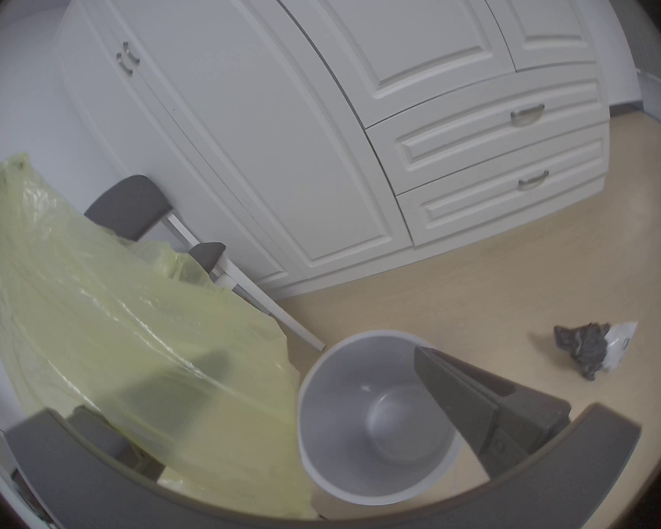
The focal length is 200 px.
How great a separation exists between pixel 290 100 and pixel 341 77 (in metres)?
0.120

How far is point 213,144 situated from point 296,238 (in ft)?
1.201

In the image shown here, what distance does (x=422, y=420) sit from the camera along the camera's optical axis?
33.0cm

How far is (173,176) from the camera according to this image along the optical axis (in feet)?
1.585

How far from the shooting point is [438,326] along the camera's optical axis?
1.521 ft

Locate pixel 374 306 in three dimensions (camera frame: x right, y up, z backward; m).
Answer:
(0.139, -0.133, -0.618)

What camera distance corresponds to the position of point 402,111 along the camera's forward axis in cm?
33.8

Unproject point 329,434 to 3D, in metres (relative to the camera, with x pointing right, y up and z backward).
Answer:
(0.003, -0.282, -0.271)

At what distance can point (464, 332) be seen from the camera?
41.5cm

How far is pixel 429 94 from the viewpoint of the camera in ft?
0.994

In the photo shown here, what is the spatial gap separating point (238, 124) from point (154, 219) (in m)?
0.429

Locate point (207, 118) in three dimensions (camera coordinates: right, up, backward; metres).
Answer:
(-0.306, 0.365, -0.367)

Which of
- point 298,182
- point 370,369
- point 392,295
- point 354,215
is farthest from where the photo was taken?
point 392,295

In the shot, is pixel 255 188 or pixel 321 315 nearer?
pixel 255 188

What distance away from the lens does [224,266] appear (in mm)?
378

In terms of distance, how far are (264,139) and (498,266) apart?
703 millimetres

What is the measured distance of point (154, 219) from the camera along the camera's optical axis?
50.1 cm

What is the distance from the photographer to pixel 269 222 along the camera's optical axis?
1.916ft

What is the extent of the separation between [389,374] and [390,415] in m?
0.122

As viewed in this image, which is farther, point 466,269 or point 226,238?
point 226,238

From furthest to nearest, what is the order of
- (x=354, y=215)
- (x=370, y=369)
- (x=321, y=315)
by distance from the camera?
(x=321, y=315) → (x=354, y=215) → (x=370, y=369)

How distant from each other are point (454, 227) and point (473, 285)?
171 millimetres

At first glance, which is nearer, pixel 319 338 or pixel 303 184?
pixel 303 184
